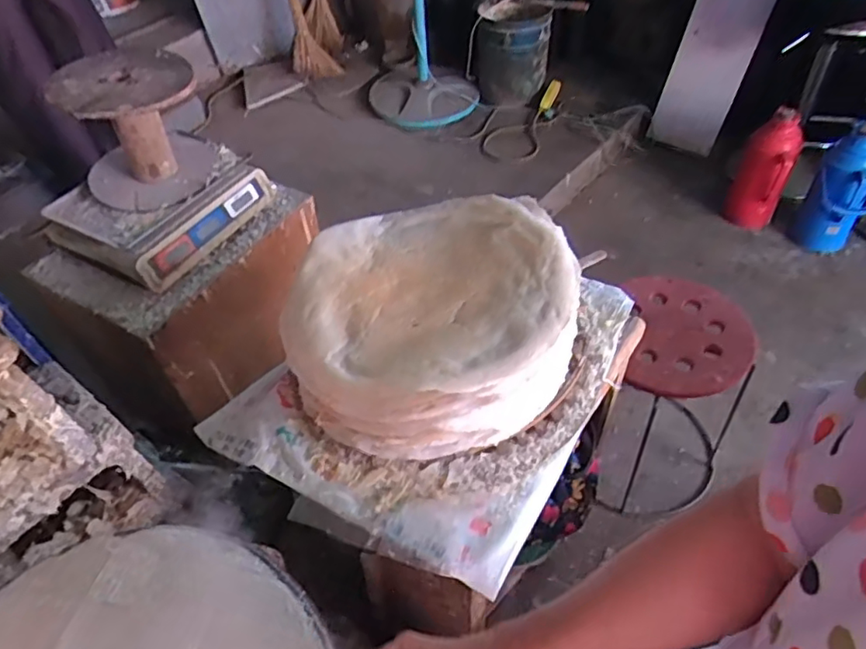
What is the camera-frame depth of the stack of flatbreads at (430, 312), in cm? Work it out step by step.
Opposite edges: (280, 327), (576, 327)
True span across the view ≈ 40.0 cm
Apparent span = 576 - 280 = 296 px
Focal length ≈ 590 px
Depth = focal length * true span / apparent span = 590 * 40.0 / 296 = 79.7 cm
